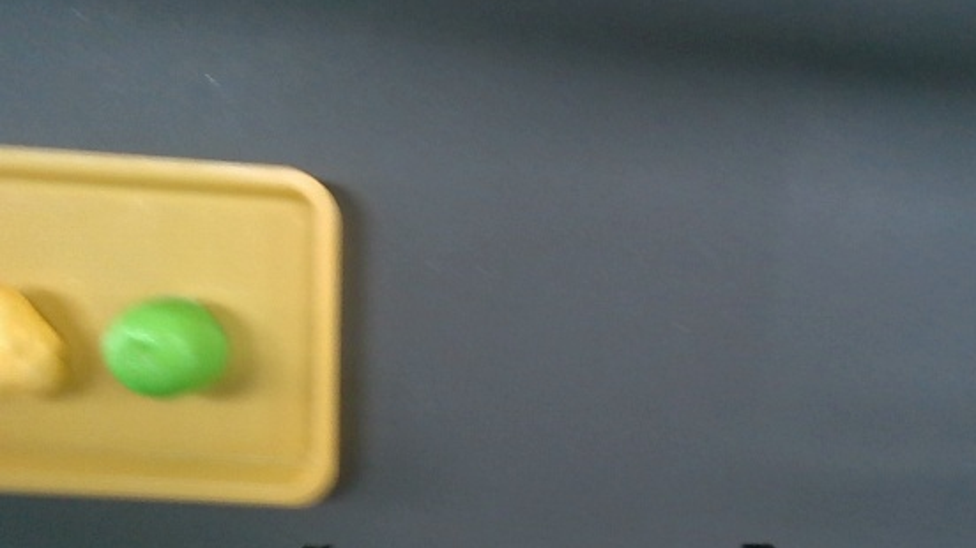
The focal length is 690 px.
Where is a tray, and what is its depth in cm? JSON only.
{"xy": [103, 232], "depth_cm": 53.6}
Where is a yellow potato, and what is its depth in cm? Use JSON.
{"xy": [32, 352], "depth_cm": 50.5}
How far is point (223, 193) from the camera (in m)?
0.533
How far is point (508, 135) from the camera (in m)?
0.540
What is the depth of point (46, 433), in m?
0.558
